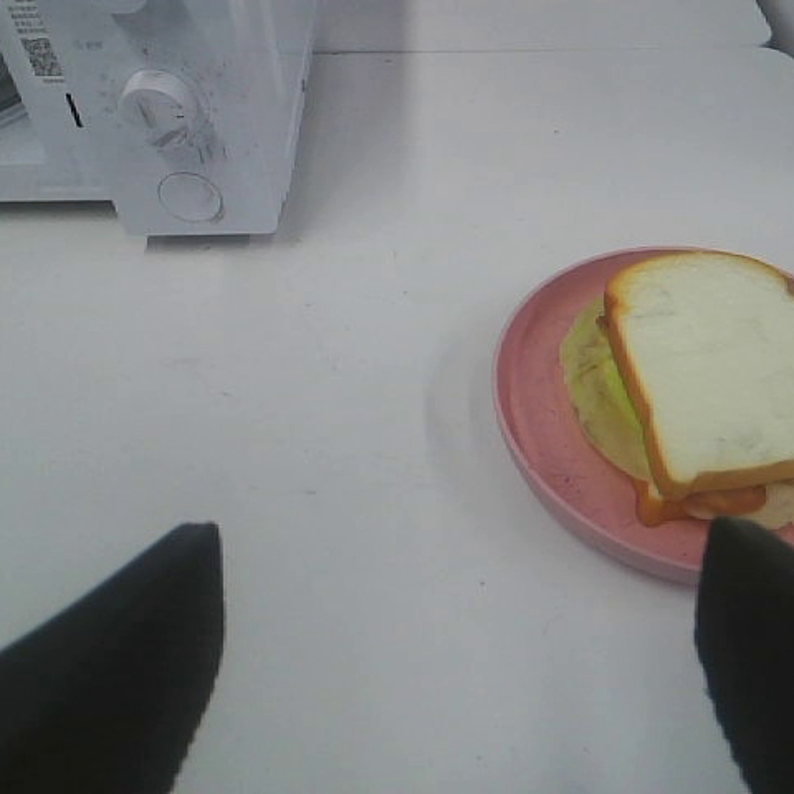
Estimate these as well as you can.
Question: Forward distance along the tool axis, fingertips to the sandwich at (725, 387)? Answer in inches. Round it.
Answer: approx. 10 in

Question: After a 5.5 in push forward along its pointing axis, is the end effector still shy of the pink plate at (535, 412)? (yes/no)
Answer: yes

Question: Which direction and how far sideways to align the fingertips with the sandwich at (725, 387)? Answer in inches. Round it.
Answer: 5 in to the right

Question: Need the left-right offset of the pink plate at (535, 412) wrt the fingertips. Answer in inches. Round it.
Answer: 2 in to the right

